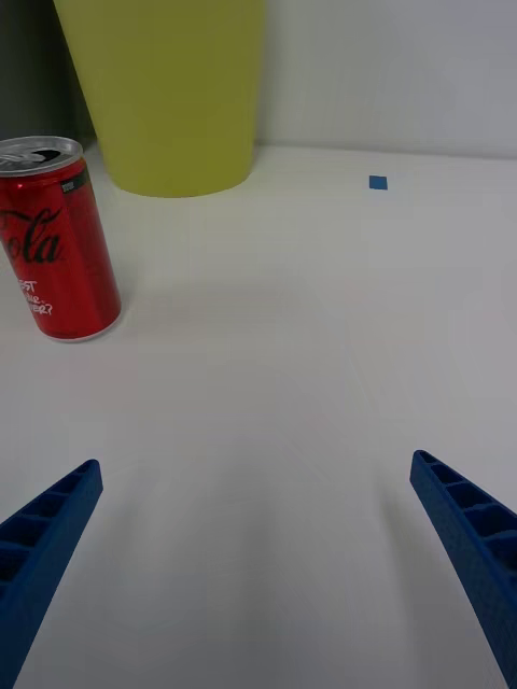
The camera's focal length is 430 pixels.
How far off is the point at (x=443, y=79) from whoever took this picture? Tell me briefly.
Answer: Roughly 46.8 cm.
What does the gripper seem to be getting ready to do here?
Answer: Possibly pick up the drink can
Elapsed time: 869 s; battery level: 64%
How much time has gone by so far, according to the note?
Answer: 869 s
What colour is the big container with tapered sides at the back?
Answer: Yellow-green
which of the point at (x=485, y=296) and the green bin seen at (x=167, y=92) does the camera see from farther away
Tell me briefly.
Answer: Looks like the green bin seen at (x=167, y=92).
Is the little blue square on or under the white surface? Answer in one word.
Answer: On
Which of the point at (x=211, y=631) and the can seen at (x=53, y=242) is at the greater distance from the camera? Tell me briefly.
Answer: the can seen at (x=53, y=242)
